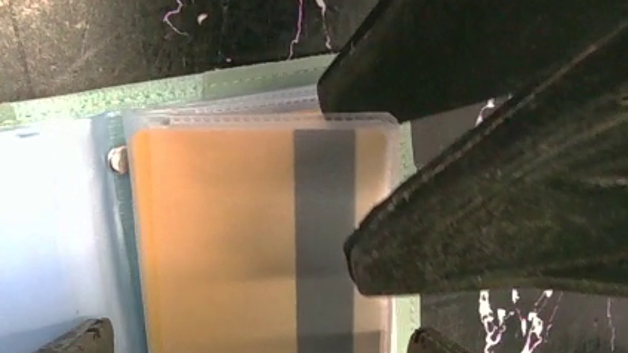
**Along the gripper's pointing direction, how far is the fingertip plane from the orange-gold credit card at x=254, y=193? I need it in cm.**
1.6 centimeters

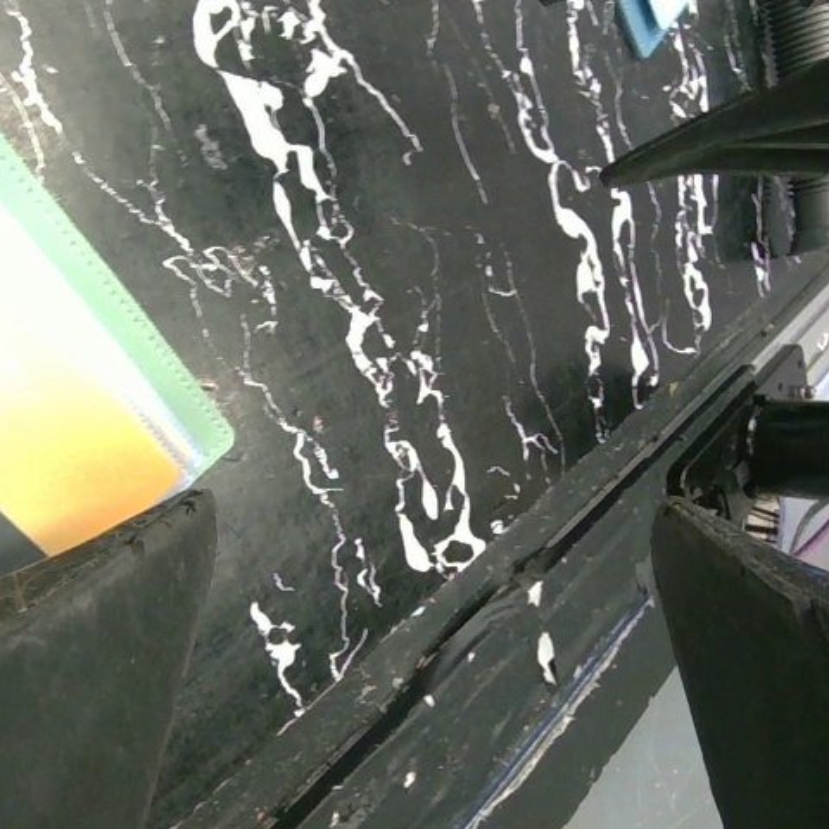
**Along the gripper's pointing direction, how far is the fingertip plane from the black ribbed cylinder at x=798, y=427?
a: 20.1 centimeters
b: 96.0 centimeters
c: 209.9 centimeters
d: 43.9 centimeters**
a: 20.1 centimeters

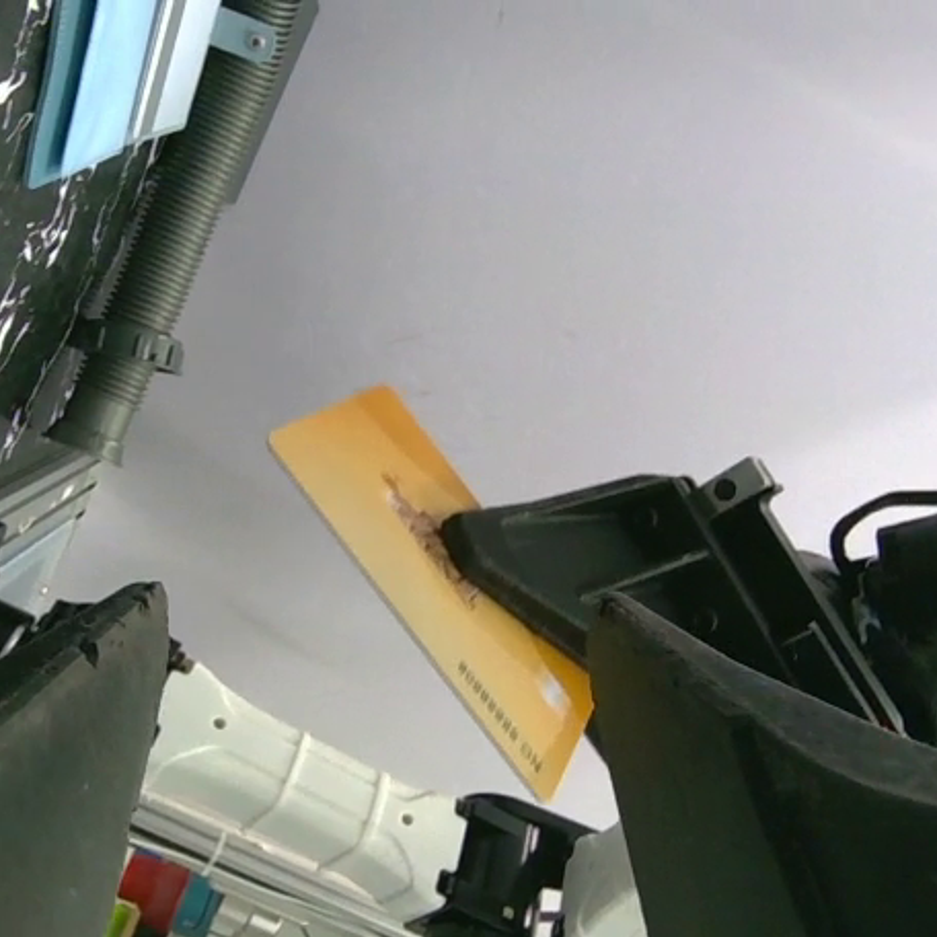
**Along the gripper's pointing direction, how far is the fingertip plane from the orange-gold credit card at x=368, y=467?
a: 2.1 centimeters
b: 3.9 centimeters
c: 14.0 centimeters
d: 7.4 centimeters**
b: 3.9 centimeters

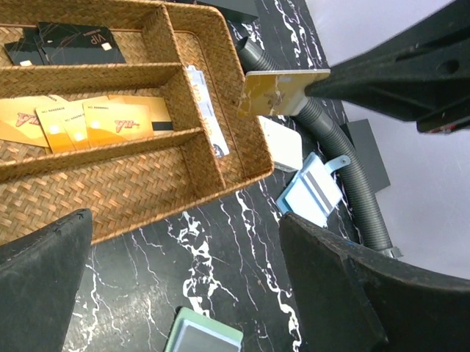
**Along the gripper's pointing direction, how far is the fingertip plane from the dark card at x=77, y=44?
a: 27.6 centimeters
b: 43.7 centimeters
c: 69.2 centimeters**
a: 27.6 centimeters

